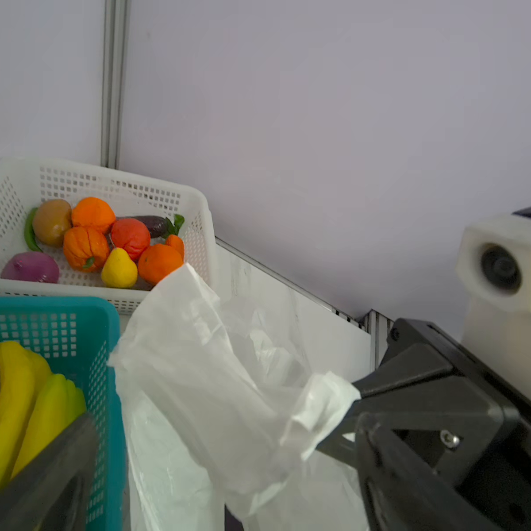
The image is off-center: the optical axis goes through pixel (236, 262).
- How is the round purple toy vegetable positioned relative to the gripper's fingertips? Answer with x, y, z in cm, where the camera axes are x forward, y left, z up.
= (33.1, 28.0, 4.5)
